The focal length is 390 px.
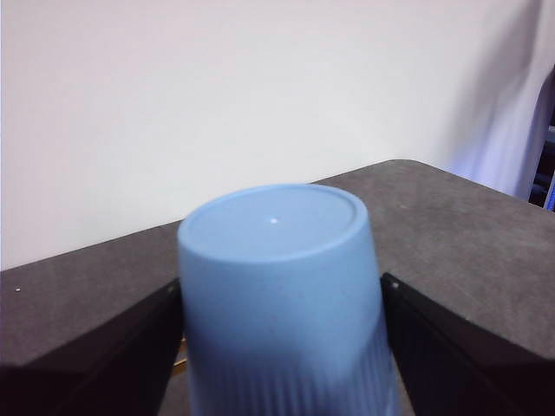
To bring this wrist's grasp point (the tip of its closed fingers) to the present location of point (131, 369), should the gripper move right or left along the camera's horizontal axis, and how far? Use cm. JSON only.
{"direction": "left", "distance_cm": 3.6}

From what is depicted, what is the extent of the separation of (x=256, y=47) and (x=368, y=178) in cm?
35.7

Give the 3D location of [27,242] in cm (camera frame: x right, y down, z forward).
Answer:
(-35.2, 4.6, 54.3)

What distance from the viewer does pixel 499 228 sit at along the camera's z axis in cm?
64.6

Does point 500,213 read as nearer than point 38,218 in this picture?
No

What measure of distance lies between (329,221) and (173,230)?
0.572 meters

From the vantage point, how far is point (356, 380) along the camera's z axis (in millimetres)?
104

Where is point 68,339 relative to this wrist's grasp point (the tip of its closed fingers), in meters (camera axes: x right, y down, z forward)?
(-0.239, 0.118, 0.307)

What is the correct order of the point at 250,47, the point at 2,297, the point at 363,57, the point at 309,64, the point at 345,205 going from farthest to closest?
the point at 363,57
the point at 309,64
the point at 250,47
the point at 2,297
the point at 345,205

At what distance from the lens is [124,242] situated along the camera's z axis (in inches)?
24.20

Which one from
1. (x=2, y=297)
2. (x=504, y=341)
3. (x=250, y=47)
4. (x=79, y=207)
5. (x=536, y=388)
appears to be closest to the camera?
(x=536, y=388)

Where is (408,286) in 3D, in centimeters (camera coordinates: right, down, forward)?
(3.8, 2.4, 12.1)

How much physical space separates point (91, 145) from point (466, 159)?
0.911m

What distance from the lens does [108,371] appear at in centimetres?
8.3

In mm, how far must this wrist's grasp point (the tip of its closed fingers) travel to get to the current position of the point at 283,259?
42

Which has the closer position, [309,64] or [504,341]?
[504,341]

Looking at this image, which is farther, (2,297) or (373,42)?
(373,42)

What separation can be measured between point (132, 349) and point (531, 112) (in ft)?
4.382

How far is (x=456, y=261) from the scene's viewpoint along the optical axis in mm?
563

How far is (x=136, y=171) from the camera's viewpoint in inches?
23.11

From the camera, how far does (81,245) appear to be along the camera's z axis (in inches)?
23.12

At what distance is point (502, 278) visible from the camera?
52.7 cm

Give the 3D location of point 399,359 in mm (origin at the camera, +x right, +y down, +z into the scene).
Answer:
(34, 44, 117)

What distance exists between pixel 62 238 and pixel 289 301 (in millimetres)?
570

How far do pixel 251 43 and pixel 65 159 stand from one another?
0.316 m

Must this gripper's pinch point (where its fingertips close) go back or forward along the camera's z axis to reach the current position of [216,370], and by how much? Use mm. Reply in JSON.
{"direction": "back", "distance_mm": 29}

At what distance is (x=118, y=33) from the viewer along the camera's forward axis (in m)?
0.506
